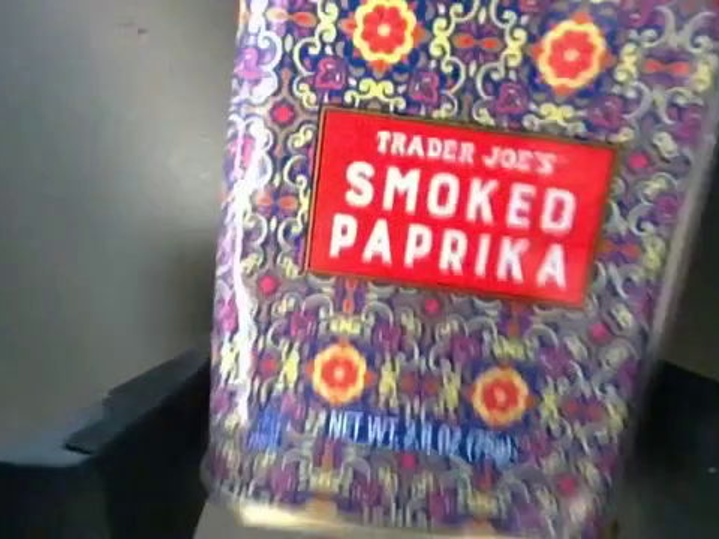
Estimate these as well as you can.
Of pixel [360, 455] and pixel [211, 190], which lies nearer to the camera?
pixel [360, 455]
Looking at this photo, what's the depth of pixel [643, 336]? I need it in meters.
0.065 m
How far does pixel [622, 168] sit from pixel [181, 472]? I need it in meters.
0.079 m
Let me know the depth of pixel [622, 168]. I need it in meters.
0.062 m
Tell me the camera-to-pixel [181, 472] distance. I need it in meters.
0.078 m
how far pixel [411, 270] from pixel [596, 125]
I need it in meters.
0.030 m
